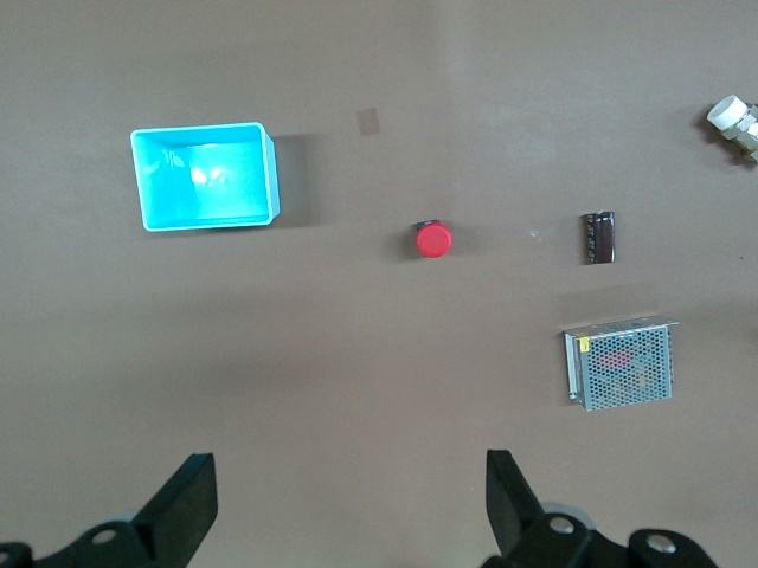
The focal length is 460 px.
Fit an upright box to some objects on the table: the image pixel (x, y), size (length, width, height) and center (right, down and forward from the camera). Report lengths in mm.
blue plastic bin: [201, 176]; [152, 111, 68]; [-189, -122, 533] mm
metal power supply: [620, 363]; [124, 106, 35]; [304, 99, 582] mm

